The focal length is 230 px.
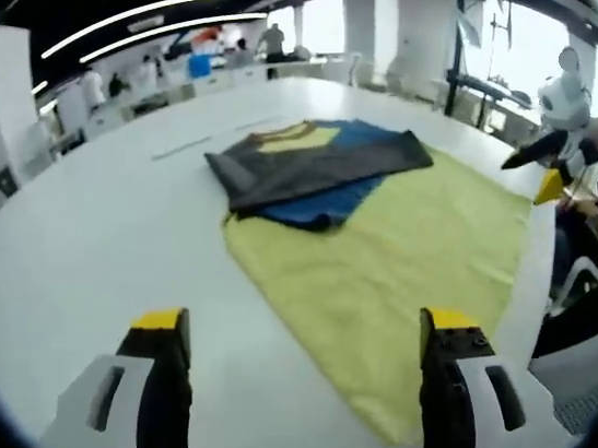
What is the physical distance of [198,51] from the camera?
4.241 m

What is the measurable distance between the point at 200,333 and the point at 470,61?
1046mm

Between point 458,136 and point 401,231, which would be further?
point 458,136

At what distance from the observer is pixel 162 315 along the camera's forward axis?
0.090 m

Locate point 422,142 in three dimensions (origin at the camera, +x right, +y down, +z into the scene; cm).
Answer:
(21.5, -13.9, 34.5)

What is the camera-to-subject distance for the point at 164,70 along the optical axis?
1592mm

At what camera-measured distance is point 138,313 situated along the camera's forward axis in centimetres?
15.1

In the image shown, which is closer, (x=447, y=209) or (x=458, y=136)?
(x=447, y=209)

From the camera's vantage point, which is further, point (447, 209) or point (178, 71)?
point (178, 71)

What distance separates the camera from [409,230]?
211 mm

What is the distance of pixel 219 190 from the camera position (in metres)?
0.275

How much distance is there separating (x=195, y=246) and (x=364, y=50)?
4618 mm

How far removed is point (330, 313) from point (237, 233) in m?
0.115

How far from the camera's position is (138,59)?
363.6 centimetres

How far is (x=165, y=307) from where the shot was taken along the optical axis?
158 mm

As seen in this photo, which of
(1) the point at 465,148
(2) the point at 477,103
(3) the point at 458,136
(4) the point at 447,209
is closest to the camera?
(4) the point at 447,209

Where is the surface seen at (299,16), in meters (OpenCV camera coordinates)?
(-0.027, -5.058, 4.007)

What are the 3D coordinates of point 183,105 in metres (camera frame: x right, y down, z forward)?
(-0.446, -0.446, 0.724)

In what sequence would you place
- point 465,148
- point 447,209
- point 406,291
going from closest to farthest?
point 406,291, point 447,209, point 465,148

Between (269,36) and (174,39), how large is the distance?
2.706 m

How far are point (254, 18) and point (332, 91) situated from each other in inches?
242.60

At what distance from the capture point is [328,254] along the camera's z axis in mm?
196

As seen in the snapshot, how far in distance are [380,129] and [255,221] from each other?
1.029 ft
